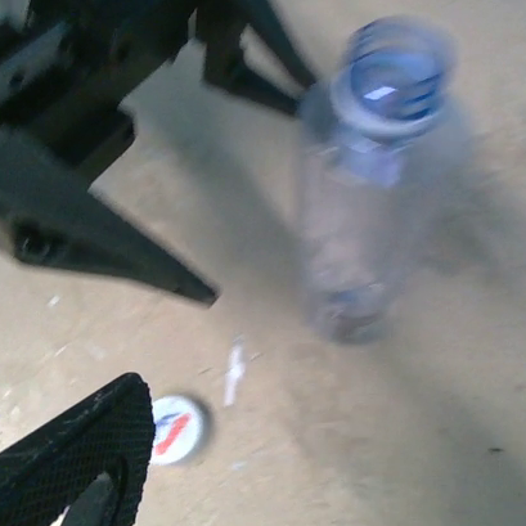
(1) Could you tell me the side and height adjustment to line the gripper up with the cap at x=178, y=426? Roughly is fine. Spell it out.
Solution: Left: three inches / down: five inches.
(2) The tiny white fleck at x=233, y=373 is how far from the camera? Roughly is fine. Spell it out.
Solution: Eleven inches.
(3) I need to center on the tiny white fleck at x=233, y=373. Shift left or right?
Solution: Left.
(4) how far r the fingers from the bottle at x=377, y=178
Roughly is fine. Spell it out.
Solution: Three inches.
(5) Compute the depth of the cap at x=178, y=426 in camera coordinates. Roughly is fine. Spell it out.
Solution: Ten inches.
